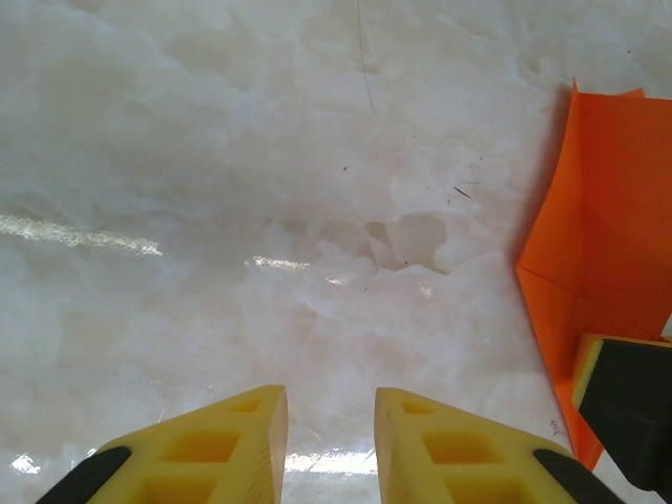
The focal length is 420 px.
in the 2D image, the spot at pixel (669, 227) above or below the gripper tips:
above
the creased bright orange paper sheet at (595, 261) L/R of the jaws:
right
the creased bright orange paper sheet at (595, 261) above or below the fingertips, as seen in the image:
above
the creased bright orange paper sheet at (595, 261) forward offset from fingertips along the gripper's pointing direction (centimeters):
12
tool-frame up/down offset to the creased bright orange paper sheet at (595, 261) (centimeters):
down 2
